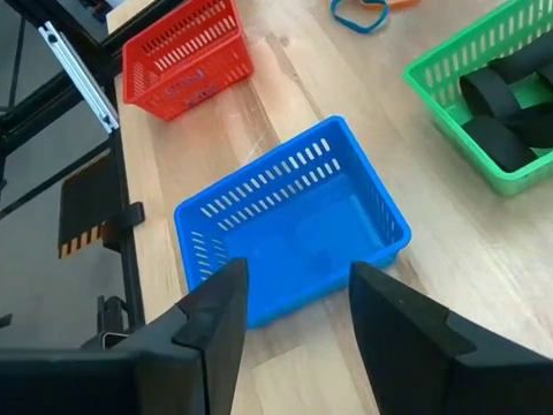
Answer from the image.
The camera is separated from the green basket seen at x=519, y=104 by 10.2 inches.
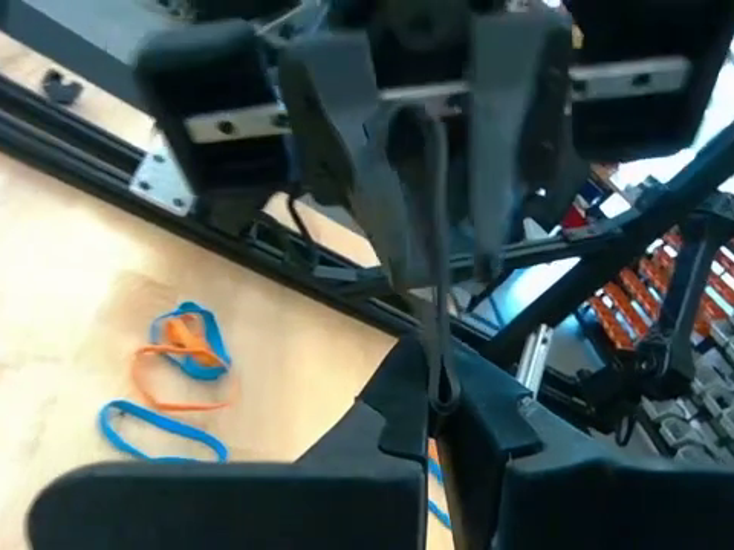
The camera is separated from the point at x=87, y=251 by 14.7 inches.
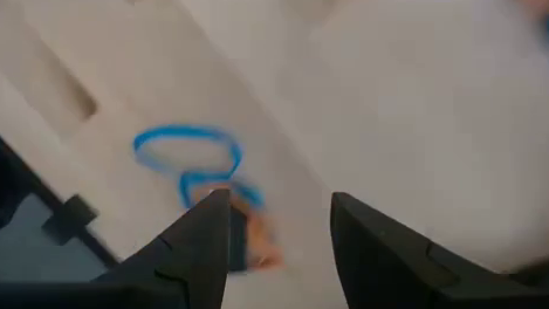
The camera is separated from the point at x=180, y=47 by 8.9 inches.
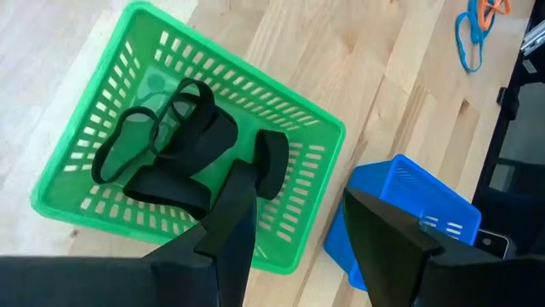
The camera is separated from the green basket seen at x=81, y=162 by 5.8 inches.
